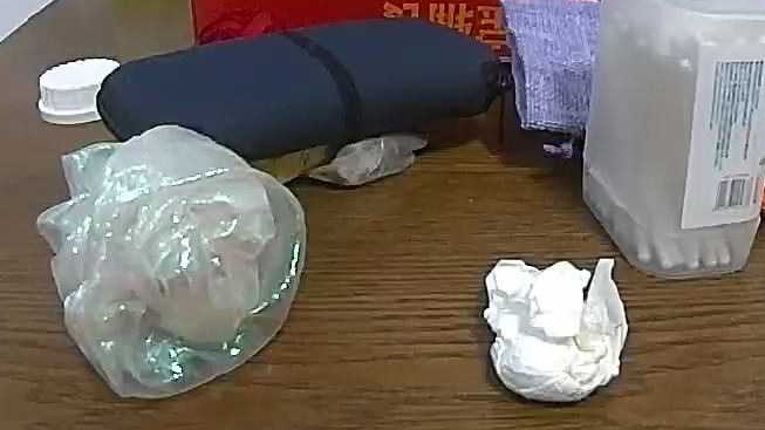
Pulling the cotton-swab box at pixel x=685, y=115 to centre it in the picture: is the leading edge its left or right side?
left
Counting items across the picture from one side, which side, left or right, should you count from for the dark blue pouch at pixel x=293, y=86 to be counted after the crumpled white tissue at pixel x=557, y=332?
right
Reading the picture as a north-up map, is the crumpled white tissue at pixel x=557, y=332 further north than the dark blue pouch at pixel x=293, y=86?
no
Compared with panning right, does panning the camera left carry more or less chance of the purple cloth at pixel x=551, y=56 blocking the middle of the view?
less
